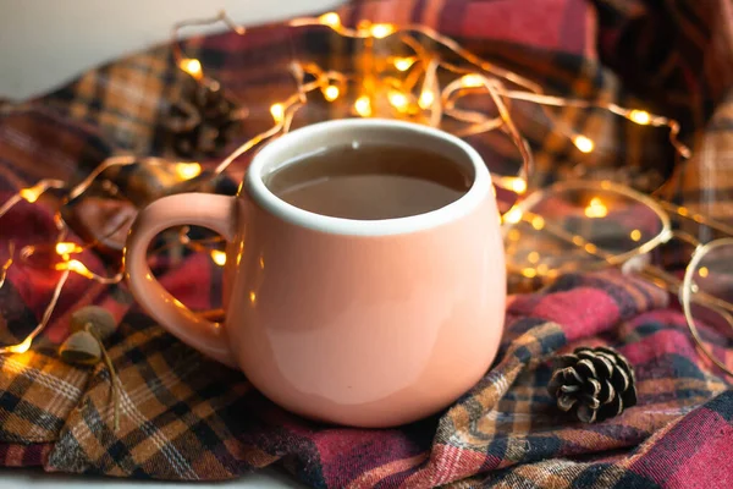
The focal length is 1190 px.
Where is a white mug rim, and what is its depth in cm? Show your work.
Pixel: (354, 224)
Edge pixels: (244, 180), (489, 185)
Size in the image = √((489 − 244)² + (185 − 180)²) = 245 px
True size ≈ 7.6 cm
Depth = focal length × true size ÷ size in the image = 1190 × 7.6 ÷ 245 = 36.9 cm
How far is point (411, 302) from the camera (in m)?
0.37
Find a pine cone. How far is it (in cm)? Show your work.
Pixel: (593, 383)
Edge pixels: (550, 379), (635, 389)
Size in the image = √((635 − 550)² + (389 − 379)²) = 86 px
True size ≈ 3.0 cm
Depth = focal length × true size ÷ size in the image = 1190 × 3.0 ÷ 86 = 41.5 cm
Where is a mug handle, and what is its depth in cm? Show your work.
Pixel: (153, 289)
Edge pixels: (175, 194), (186, 342)
Size in the image = √((186 − 175)² + (342 − 194)²) = 148 px
True size ≈ 4.9 cm
Depth = focal length × true size ÷ size in the image = 1190 × 4.9 ÷ 148 = 39.4 cm
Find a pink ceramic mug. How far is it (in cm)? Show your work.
Pixel: (342, 289)
Edge pixels: (126, 259), (503, 307)
Size in the image = √((503 − 126)² + (307 − 259)²) = 380 px
True size ≈ 12.1 cm
Depth = focal length × true size ÷ size in the image = 1190 × 12.1 ÷ 380 = 37.9 cm
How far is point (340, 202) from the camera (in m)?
0.40
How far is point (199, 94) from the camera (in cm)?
55.0
